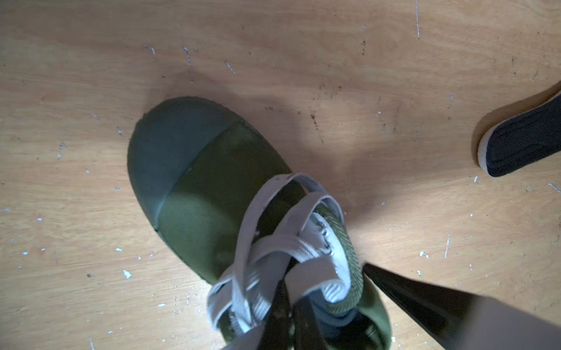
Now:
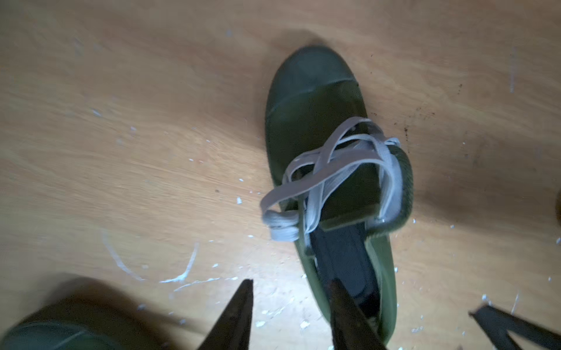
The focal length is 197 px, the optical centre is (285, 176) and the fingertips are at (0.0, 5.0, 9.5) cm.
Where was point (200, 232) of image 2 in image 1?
[89, 329]
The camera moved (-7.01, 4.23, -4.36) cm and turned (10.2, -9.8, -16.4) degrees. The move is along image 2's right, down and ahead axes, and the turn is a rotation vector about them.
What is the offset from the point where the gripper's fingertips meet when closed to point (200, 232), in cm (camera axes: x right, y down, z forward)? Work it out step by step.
Match in image 1: (89, 329)
Lens distortion: small
Corrected for the turn = (89, 329) rotated by (-10.2, 9.8, 16.4) degrees = (91, 302)
Shift in x = 91 - 200 = -109 px
Pixels from centre = 91 - 285 = -194 px
Depth = (focal length · move right - pixels from centre · move ahead) / shift = (197 · (-7.01) - (-194) · (-4.36)) / (-109) = (-1380.97 - 845.84) / (-109) = -2226.81 / (-109) = 20.4 cm
Right of the camera ≈ -8.9 cm
Down from the camera ≈ 5.4 cm
Offset = (right, down, depth) - fingertips = (-8.9, 5.4, 20.4) - (0.0, 5.0, 9.5) = (-8.9, 0.4, 10.9) cm
Between the fingers? no
